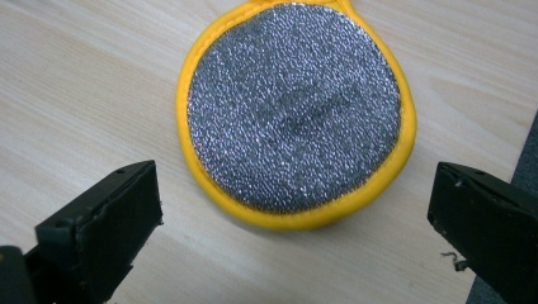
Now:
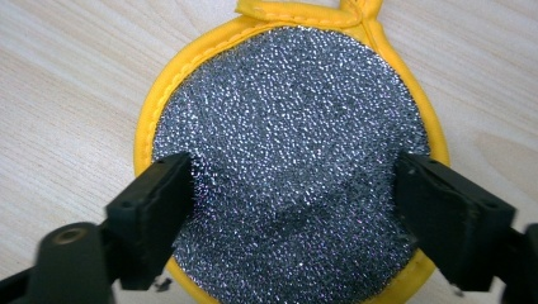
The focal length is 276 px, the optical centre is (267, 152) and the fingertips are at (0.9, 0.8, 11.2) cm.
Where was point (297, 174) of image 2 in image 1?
[296, 94]
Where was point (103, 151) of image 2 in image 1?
[150, 108]
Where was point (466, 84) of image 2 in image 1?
[420, 45]
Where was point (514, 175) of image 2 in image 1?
[465, 109]
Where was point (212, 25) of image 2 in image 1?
[229, 10]
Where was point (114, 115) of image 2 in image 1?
[159, 82]
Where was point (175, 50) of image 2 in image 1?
[203, 32]
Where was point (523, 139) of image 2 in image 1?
[467, 83]
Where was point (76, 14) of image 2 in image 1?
[131, 13]
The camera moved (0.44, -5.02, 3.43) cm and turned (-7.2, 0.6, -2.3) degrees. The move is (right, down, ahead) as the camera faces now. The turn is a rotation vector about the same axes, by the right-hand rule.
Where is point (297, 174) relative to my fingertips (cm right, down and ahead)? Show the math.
In image 1: (296, 94)
Lens distortion: small
With the camera's turn undone = (296, 94) rotated by (7.2, -0.6, 2.3) degrees = (297, 58)
Parallax in y = 58 − 174 = -116 px
Pixels from centre = 58 − 152 = -94 px
Depth = (focal length × move down − pixels from centre × move ahead) ÷ parallax = (276 × (-5.02) − (-94) × 3.43) ÷ (-116) = (-1385.52 − (-322.42)) ÷ (-116) = -1063.1 ÷ (-116) = 9.2 cm
Right of the camera = (x − centre x) × depth ÷ focal length = (297 − 267) × 9.2 ÷ 276 = 1.0 cm
Down from the camera = (y − centre y) × depth ÷ focal length = (174 − 152) × 9.2 ÷ 276 = 0.7 cm
From the fingertips = (right, down, depth) − fingertips = (1.0, 0.7, 9.2) − (0.9, 0.8, 11.2) = (0.1, -0.1, -2.0) cm
Between the fingers? yes
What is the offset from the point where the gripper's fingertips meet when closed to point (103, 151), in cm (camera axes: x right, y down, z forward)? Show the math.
In image 1: (150, 108)
Lens distortion: small
With the camera's turn undone = (150, 108) rotated by (7.2, -0.6, 2.3) degrees = (146, 66)
Parallax in y = 66 − 151 = -85 px
Pixels from centre = 66 − 152 = -86 px
Depth = (focal length × move down − pixels from centre × move ahead) ÷ parallax = (276 × (-5.02) − (-86) × 3.43) ÷ (-85) = (-1385.52 − (-294.98)) ÷ (-85) = -1090.54 ÷ (-85) = 12.8 cm
Right of the camera = (x − centre x) × depth ÷ focal length = (103 − 267) × 12.8 ÷ 276 = -7.6 cm
Down from the camera = (y − centre y) × depth ÷ focal length = (151 − 152) × 12.8 ÷ 276 = 0.0 cm
From the fingertips = (right, down, depth) − fingertips = (-7.6, 0.0, 12.8) − (0.9, 0.8, 11.2) = (-8.5, -0.8, 1.6) cm
Between the fingers? no
